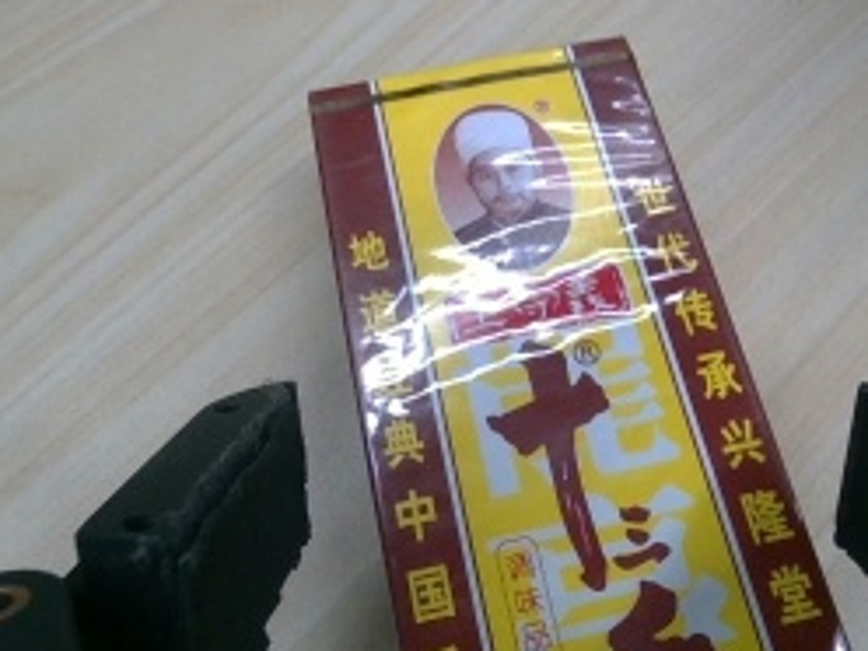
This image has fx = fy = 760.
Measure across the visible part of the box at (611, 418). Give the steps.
Real span ≈ 5.6 cm
Endpoints: (373, 462), (755, 392)
Span in pixels = √((755 − 373)² + (462 − 392)²) = 388 px
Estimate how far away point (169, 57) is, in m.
0.17
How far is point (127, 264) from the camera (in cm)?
14.8
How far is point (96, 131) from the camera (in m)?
0.16
